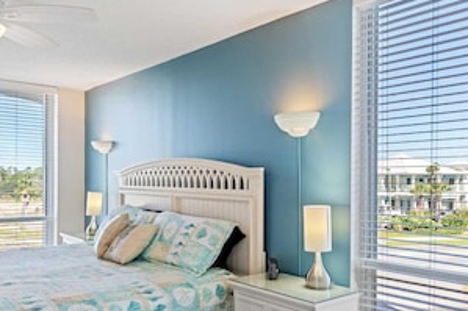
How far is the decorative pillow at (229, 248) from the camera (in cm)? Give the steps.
Edges: (238, 225), (213, 267)
Actual size ≈ 35.6 cm
Size in the image = √((238 - 213)² + (267 - 225)²) = 49 px
Focal length ≈ 460 px
Depth = focal length · actual size / size in the image = 460 · 35.6 / 49 = 334.2 cm
